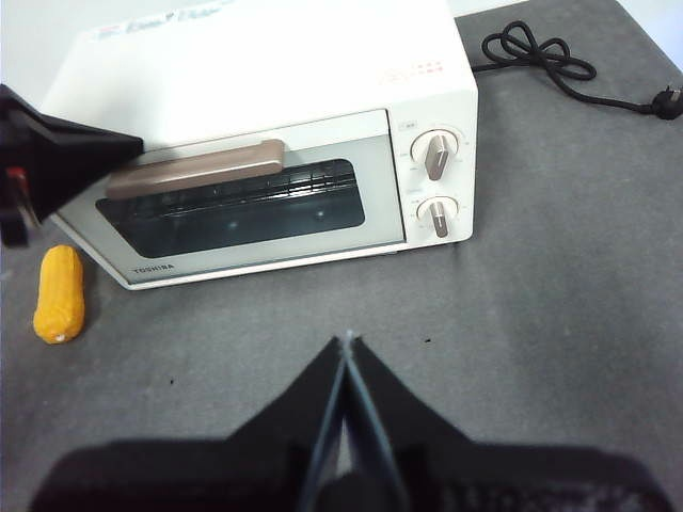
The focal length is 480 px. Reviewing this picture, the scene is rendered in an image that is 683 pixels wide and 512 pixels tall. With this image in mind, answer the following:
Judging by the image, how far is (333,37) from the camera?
0.393 metres

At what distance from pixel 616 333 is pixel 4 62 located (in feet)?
2.924

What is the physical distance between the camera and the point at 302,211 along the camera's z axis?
429mm

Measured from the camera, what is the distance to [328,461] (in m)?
0.095

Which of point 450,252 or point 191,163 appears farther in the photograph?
point 450,252

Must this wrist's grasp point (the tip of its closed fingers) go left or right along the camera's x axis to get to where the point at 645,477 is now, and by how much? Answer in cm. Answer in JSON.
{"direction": "right", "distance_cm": 3.4}

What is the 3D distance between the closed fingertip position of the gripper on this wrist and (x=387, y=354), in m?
0.317

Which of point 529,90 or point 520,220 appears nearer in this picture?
point 520,220

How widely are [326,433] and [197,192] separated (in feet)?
1.137

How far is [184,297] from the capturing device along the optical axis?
51.9 centimetres

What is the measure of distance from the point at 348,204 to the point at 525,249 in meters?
0.192

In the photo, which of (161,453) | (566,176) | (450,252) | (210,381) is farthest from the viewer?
(566,176)

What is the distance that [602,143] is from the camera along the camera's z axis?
549 millimetres

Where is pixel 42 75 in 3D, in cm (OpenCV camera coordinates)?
(-47.9, -28.0, 75.1)

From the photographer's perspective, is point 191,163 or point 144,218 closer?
point 191,163

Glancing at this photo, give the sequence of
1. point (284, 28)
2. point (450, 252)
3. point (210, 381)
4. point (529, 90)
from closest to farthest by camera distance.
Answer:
point (284, 28) → point (210, 381) → point (450, 252) → point (529, 90)

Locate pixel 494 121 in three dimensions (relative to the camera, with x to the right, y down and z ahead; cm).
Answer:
(18.0, -16.7, 60.1)

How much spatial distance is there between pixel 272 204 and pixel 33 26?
1.817 ft

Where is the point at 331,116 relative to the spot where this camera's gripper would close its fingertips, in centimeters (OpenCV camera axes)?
(-1.3, -12.4, 20.9)

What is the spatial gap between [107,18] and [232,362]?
21.84 inches

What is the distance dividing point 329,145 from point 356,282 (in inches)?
6.80

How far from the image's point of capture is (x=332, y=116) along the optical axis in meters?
0.343

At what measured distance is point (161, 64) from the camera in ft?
1.364

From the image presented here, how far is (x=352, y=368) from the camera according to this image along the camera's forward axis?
109 mm

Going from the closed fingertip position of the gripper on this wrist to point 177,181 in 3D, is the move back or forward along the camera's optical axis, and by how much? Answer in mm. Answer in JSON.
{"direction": "forward", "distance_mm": 214}

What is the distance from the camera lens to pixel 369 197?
0.416 m

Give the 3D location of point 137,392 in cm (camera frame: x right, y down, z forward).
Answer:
(-20.3, 13.1, 46.1)
